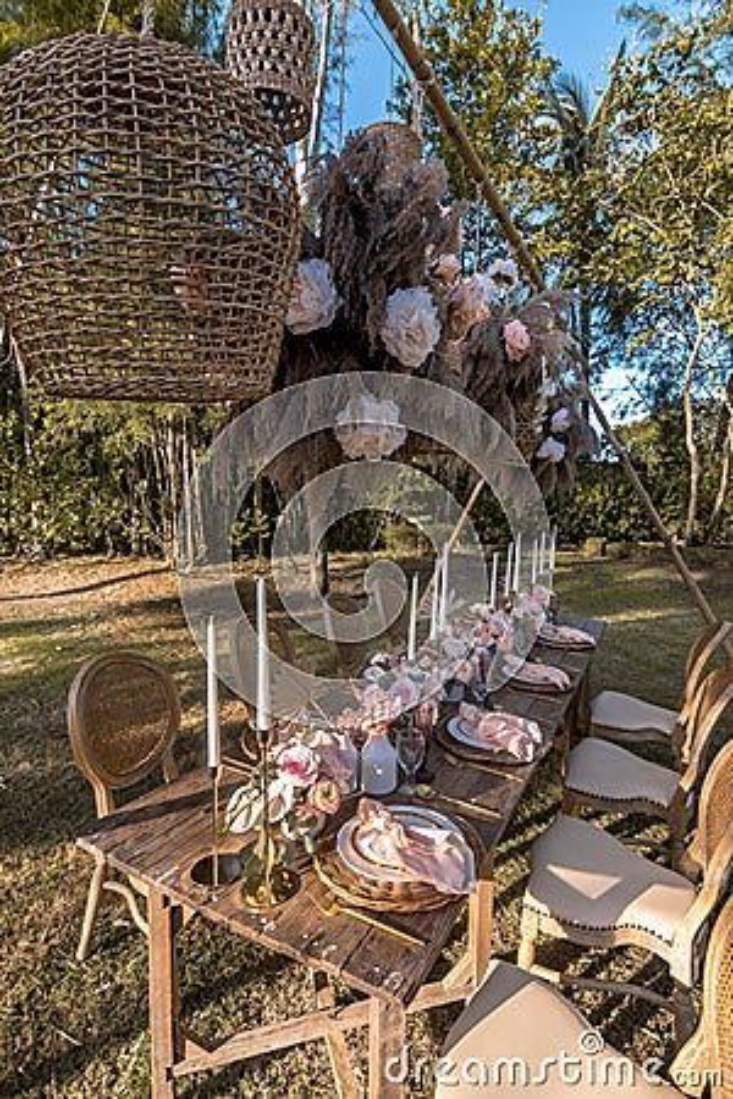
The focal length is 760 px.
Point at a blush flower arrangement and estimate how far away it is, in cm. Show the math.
Pixel: (294, 785)
Endpoints: (230, 831), (345, 750)
Size in pixels = sqrt((345 - 230)^2 + (831 - 750)^2) = 141 px
Physical size: about 24.3 cm
Depth = focal length * physical size / size in pixels = 760 * 24.3 / 141 = 131.0 cm
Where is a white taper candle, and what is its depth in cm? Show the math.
Pixel: (211, 697)
Endpoints: (211, 616), (213, 770)
Size in pixels = sqrt((213 - 211)^2 + (770 - 616)^2) = 154 px
Physical size: about 25.5 cm
Depth = focal length * physical size / size in pixels = 760 * 25.5 / 154 = 125.8 cm
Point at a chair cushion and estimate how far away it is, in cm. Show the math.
Pixel: (604, 882)
Endpoints: (533, 855), (685, 914)
Size in pixels = sqrt((685 - 533)^2 + (914 - 855)^2) = 163 px
Physical size: about 34.6 cm
Depth = focal length * physical size / size in pixels = 760 * 34.6 / 163 = 161.3 cm
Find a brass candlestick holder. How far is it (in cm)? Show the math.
Pixel: (267, 848)
Endpoints: (262, 731), (269, 907)
Size in pixels = sqrt((269 - 262)^2 + (907 - 731)^2) = 176 px
Physical size: about 29.4 cm
Depth = focal length * physical size / size in pixels = 760 * 29.4 / 176 = 127.0 cm
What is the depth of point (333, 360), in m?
1.191
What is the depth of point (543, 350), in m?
1.706
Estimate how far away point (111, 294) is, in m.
0.814
